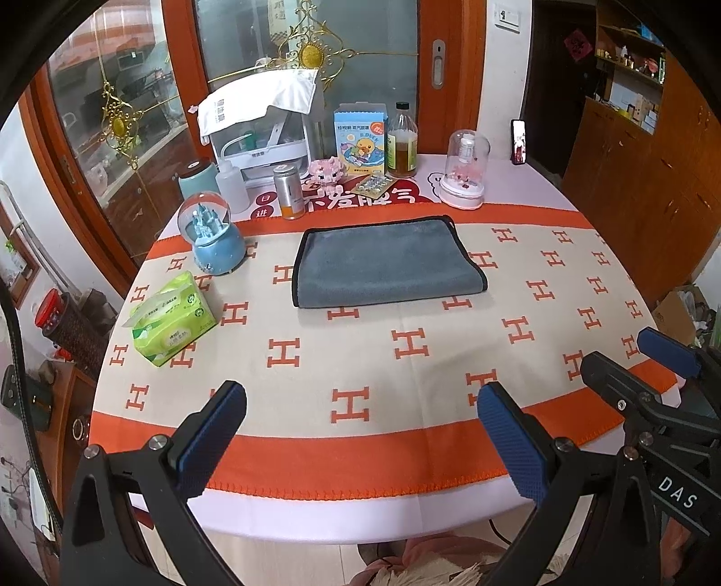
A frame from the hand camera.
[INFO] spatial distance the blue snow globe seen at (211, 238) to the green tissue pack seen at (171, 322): 16.4 centimetres
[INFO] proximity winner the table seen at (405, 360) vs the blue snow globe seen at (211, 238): the table
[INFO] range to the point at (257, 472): 27.4 centimetres
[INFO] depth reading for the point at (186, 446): 6.5 centimetres
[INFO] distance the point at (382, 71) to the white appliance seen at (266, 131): 39.2 centimetres
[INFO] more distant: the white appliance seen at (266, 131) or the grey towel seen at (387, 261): the white appliance
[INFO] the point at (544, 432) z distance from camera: 7.0 centimetres
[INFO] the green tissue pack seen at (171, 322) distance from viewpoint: 33.9 centimetres
